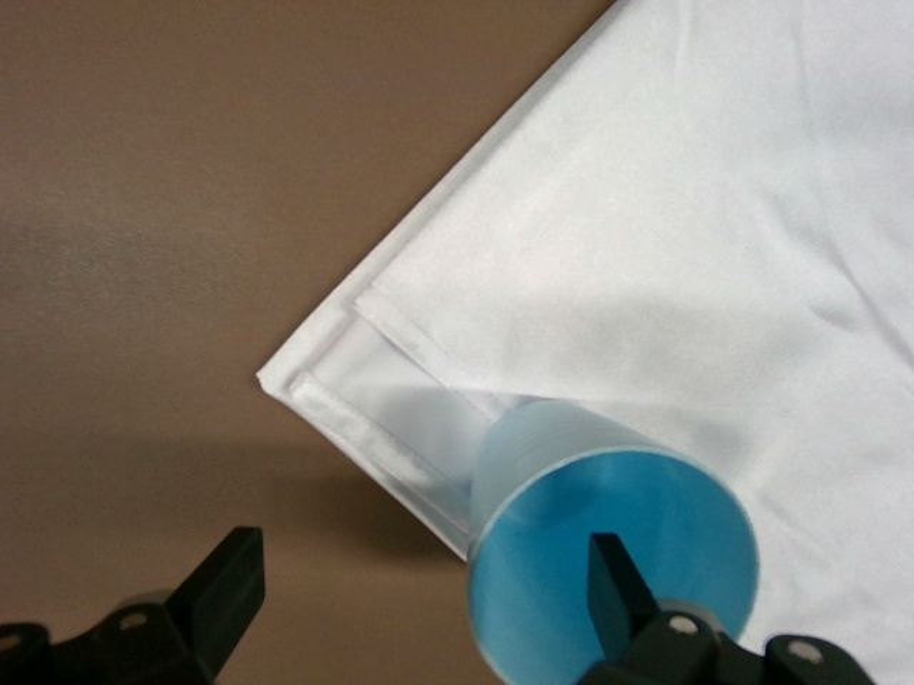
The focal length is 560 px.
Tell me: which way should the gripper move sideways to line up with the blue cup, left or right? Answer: Right
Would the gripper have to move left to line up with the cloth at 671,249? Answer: No
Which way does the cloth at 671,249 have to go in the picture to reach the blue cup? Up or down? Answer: Down
